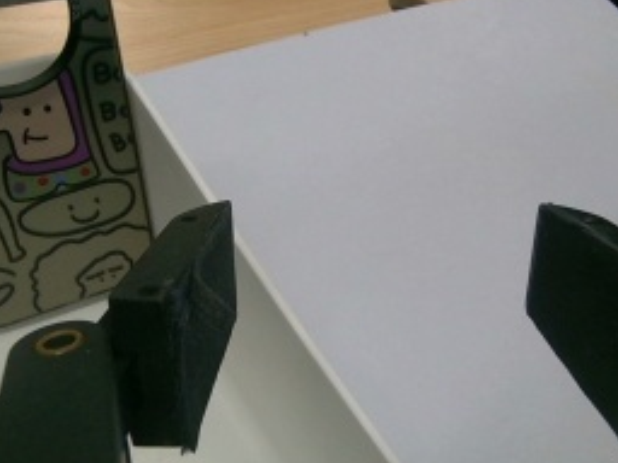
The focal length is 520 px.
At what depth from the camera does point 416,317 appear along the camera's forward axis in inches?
11.94

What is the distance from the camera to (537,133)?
42.2 cm

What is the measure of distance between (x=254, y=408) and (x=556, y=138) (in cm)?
33.8

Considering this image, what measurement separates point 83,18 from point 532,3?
0.490 m

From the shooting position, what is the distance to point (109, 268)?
24.6 cm

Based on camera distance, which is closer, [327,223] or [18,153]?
[18,153]

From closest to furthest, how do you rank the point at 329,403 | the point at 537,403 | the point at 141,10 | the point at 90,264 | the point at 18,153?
the point at 329,403, the point at 18,153, the point at 90,264, the point at 537,403, the point at 141,10

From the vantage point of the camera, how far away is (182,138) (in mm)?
322

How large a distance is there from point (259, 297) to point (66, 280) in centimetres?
10.3

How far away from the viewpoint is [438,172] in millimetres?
368

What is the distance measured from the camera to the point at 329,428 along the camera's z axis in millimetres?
183

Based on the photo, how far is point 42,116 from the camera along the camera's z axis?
19.4 centimetres

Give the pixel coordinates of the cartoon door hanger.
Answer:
[1,150]

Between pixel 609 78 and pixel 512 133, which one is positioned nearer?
pixel 512 133

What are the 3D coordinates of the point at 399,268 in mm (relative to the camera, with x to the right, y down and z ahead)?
(55, 23, 317)

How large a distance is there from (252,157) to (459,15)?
278 mm

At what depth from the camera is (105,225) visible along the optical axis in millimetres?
233

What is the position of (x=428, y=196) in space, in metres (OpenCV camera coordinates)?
(0.082, -0.024, 0.354)
